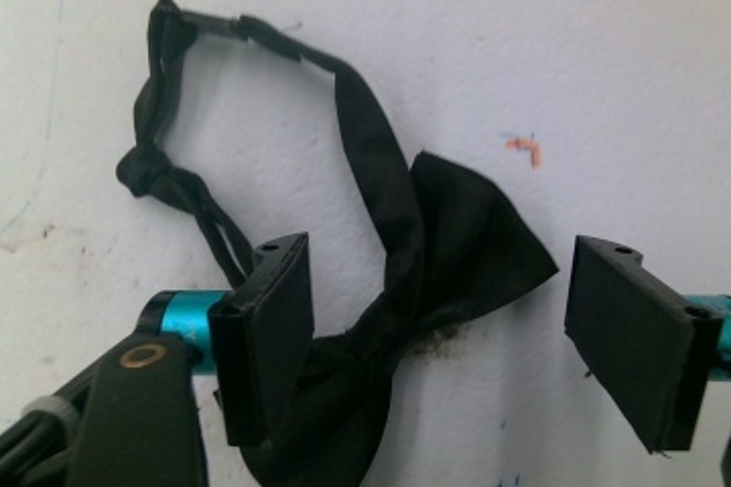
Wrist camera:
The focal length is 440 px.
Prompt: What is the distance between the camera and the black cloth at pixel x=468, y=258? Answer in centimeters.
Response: Approx. 11.4 centimeters

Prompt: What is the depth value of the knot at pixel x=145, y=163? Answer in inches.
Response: Approx. 5.0 inches

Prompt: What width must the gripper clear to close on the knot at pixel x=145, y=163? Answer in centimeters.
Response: Approx. 1.4 centimeters

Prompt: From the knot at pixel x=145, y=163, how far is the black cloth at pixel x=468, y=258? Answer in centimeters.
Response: Approx. 9.6 centimeters

